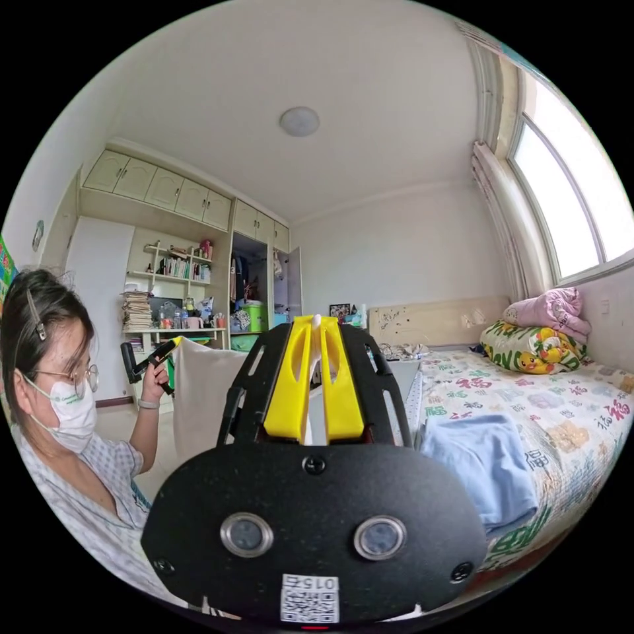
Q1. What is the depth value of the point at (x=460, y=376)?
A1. approx. 1.16 m

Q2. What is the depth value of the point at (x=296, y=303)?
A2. approx. 3.81 m

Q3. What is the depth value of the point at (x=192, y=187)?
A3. approx. 2.04 m

